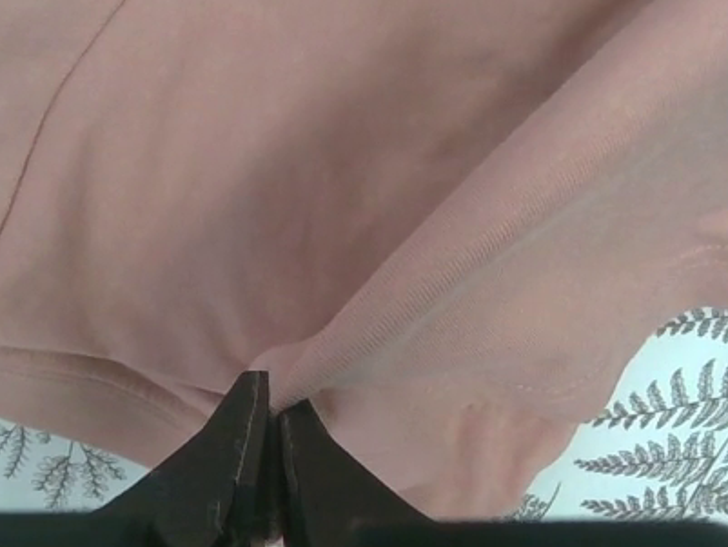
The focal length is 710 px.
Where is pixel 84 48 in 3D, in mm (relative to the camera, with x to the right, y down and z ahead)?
(-75, -60, 185)

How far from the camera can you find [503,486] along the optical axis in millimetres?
229

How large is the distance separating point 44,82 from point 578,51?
0.461 ft

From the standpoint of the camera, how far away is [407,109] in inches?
7.68

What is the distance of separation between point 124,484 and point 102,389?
0.044 meters

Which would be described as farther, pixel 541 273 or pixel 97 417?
pixel 97 417

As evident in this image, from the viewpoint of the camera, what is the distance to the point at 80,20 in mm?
182

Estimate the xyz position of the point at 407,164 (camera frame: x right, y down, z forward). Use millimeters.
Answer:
(11, -30, 199)

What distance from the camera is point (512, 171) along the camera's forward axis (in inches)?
5.42

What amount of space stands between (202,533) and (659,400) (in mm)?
200

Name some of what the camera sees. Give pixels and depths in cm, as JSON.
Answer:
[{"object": "shirt", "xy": [309, 189], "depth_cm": 20.1}]

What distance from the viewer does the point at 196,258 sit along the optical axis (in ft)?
0.676

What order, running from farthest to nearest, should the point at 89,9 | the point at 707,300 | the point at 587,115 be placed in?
the point at 707,300 > the point at 89,9 > the point at 587,115

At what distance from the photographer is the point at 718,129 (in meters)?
0.169

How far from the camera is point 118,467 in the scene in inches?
9.32

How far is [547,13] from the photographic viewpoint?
0.188 meters

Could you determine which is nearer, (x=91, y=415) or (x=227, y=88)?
(x=227, y=88)

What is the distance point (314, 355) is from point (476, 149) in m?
0.084
